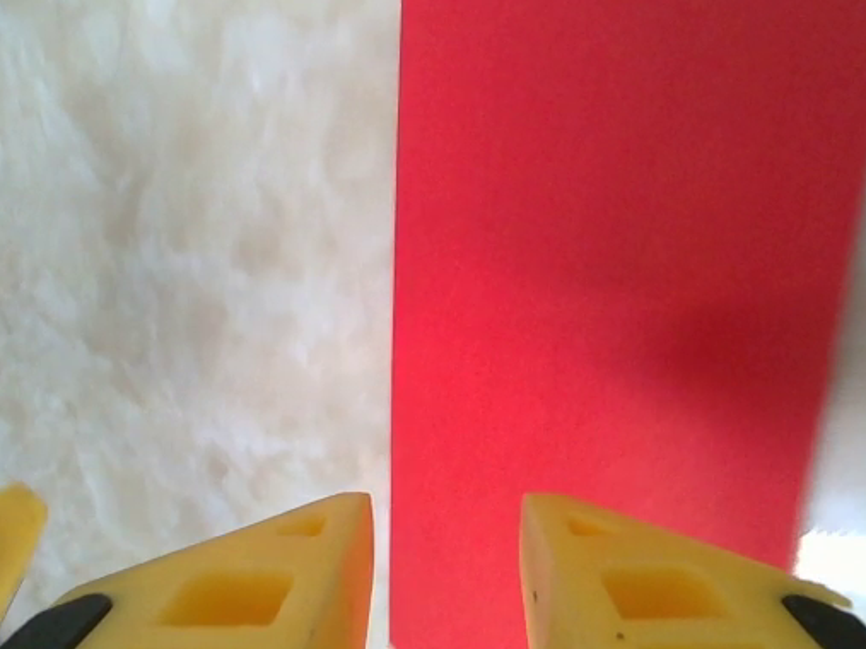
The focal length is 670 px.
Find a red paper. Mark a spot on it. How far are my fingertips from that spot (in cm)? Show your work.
Where the fingertips would meet: pixel (449, 524), depth: about 9.3 cm
Red paper: pixel (646, 36), depth: about 11.6 cm
Ahead = object depth - fingertip depth = 11.6 - 9.3 = 2.3 cm
Right of the fingertips: about 3.4 cm
Down from the fingertips: about -7.6 cm
Straight-line distance = sqrt(ahead^2 + right^2 + down^2) = sqrt(2.3^2 + 3.4^2 + (-7.6)^2) = 8.6 cm
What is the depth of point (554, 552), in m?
0.072
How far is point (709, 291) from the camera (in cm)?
11.8
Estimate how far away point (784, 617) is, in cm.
6.0
